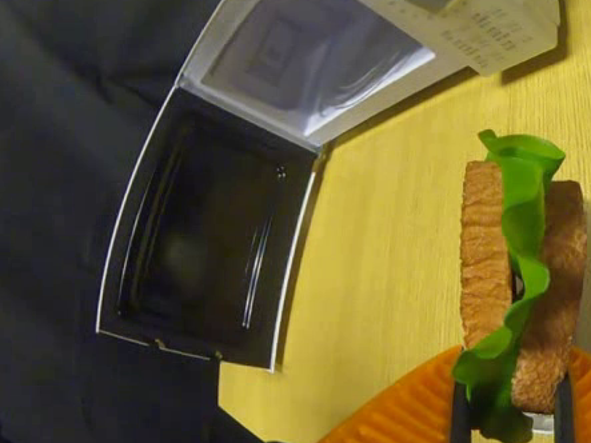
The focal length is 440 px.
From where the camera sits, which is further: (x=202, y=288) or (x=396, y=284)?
(x=202, y=288)

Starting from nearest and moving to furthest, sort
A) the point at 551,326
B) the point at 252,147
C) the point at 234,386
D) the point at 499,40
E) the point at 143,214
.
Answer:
1. the point at 551,326
2. the point at 499,40
3. the point at 143,214
4. the point at 252,147
5. the point at 234,386

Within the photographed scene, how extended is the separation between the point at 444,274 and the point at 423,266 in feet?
0.101

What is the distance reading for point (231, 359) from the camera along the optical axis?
1.888 ft

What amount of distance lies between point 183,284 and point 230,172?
176 mm

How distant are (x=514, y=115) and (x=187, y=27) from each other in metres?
0.789

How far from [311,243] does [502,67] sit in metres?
0.370

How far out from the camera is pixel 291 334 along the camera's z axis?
1.904ft

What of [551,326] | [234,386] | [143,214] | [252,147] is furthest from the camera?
[234,386]

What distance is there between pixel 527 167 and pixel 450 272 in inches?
9.37

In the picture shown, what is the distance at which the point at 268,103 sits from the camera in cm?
58.2

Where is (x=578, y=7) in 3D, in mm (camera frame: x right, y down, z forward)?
(223, -212, 263)

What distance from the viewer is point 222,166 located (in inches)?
22.56

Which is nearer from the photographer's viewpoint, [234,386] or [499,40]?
[499,40]

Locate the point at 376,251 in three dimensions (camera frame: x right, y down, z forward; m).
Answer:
(0.082, 0.034, 0.432)

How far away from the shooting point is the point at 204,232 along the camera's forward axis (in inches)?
22.16

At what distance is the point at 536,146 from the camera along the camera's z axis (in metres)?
0.105

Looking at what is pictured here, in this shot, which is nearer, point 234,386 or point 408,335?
point 408,335

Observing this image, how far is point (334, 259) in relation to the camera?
0.516 m

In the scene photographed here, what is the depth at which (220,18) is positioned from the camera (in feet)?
1.242

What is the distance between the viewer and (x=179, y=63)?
0.948 metres

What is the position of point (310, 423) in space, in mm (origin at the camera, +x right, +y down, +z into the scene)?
(-12, 279, 487)

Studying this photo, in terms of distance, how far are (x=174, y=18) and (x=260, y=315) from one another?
0.696 meters
